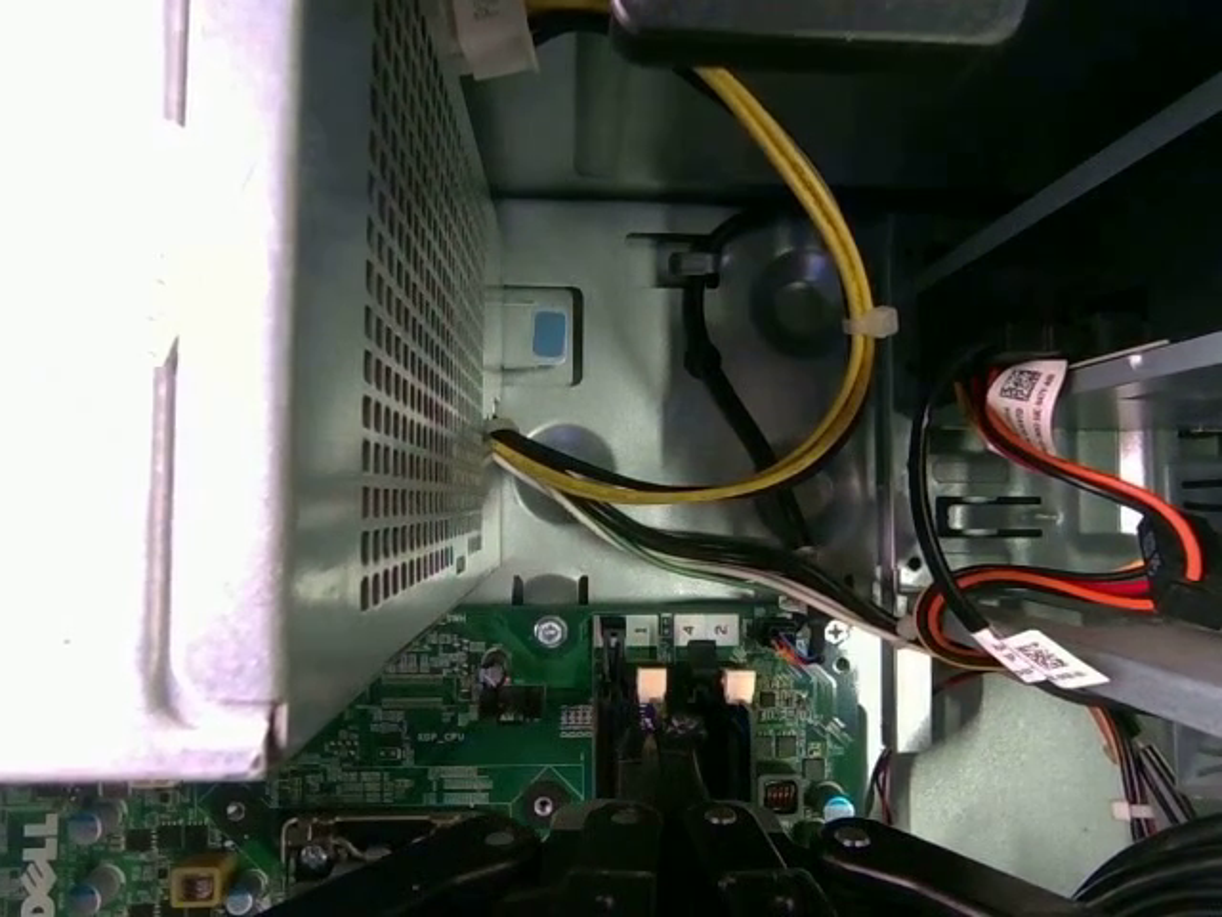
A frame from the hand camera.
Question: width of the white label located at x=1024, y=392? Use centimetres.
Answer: 1.2 cm

